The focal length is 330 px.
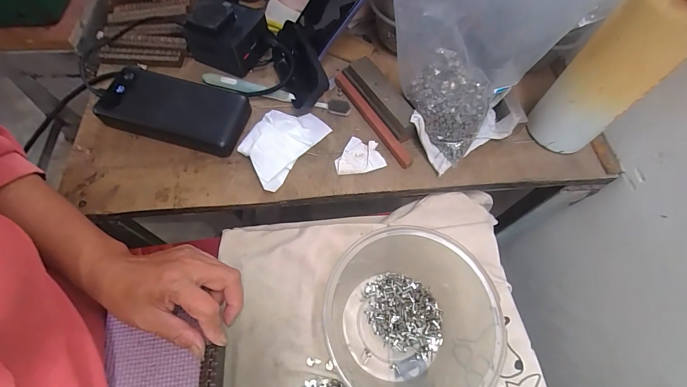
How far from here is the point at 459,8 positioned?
303 mm

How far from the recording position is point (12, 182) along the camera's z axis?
0.928 feet

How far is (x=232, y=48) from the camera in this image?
37.2 cm

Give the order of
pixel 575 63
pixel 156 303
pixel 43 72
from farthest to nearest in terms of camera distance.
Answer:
pixel 43 72
pixel 575 63
pixel 156 303

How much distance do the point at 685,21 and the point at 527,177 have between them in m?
0.17

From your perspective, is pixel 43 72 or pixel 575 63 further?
pixel 43 72

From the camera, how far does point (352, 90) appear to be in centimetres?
39.7

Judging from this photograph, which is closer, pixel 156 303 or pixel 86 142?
pixel 156 303

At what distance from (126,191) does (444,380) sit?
366 mm

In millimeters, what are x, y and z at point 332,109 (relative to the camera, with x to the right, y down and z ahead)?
(-13, -99, 383)

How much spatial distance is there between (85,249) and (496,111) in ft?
1.46

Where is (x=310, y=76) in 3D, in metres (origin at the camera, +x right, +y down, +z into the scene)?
(-0.037, -0.130, 0.364)

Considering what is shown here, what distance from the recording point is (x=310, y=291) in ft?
1.05

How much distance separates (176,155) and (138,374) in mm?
213

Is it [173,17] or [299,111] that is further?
[173,17]

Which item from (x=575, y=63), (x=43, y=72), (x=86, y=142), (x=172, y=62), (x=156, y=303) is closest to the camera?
(x=156, y=303)

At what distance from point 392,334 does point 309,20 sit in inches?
15.77

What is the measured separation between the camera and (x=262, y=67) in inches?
16.35

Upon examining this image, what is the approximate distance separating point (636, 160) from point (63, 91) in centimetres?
84.2

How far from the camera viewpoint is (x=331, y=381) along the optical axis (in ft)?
0.95

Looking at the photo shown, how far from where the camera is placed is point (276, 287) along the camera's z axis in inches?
12.65

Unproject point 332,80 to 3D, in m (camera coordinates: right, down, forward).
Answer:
(-0.014, -0.143, 0.410)

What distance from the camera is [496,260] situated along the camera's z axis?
14.04 inches
